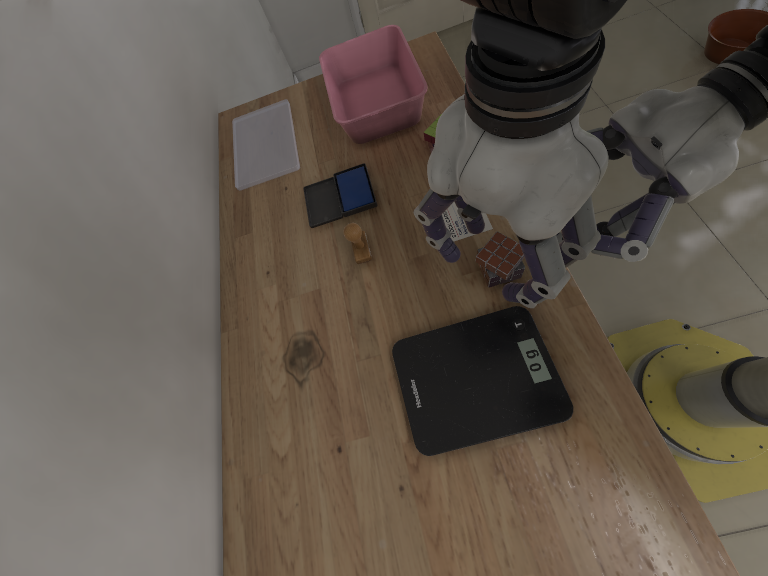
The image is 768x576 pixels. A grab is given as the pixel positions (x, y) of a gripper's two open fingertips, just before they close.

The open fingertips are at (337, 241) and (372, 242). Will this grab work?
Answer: Yes

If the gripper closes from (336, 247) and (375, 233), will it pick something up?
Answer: Yes

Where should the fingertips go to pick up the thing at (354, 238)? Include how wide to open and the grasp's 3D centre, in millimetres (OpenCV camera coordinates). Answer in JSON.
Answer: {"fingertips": [[342, 242], [368, 233]], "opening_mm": 50, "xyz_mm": [-50, -89, 582]}

